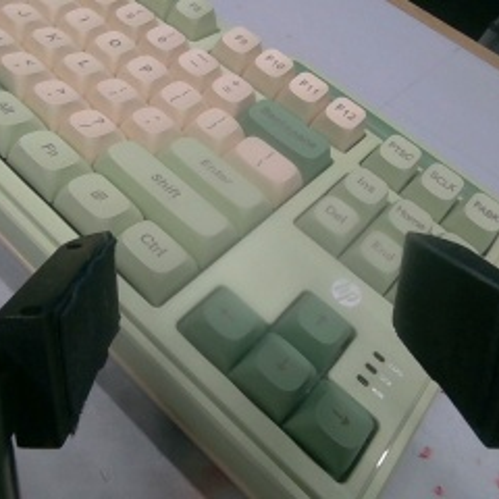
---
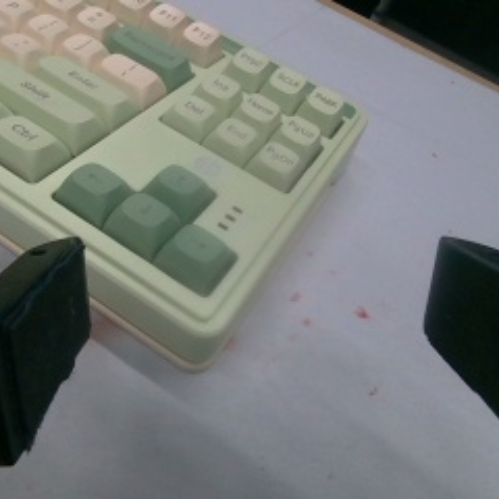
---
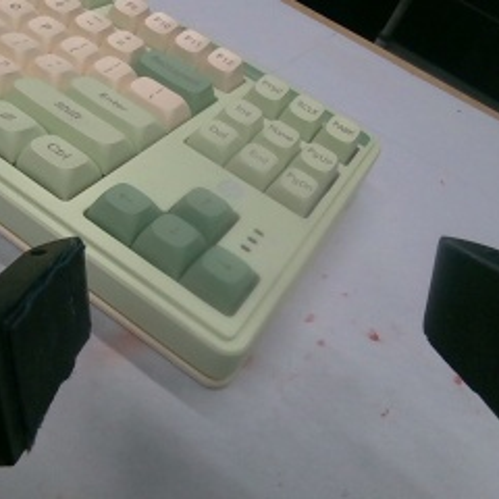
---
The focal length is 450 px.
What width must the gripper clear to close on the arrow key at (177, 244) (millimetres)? Edge to edge, the arrow key at (177, 244) spans 17 mm.
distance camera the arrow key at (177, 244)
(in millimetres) The estimated depth of the arrow key at (177, 244) from the camera is 138 mm.
